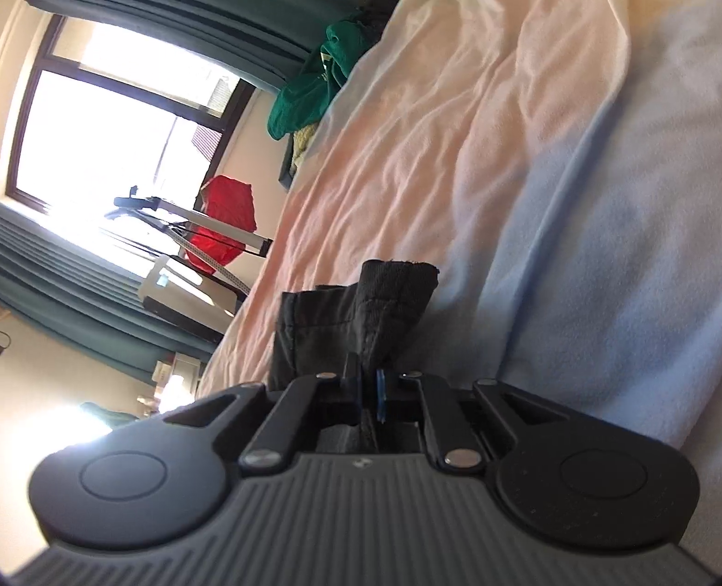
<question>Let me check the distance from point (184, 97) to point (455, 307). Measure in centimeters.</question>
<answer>187.0 centimeters</answer>
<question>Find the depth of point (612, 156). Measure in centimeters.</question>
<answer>10.7 centimeters</answer>
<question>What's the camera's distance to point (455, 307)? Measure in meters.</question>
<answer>0.170 meters</answer>
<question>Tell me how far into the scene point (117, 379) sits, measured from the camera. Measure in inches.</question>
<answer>70.9 inches</answer>
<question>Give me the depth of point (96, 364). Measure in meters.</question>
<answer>1.768 meters</answer>
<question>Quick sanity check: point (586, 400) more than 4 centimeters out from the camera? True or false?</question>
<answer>True</answer>
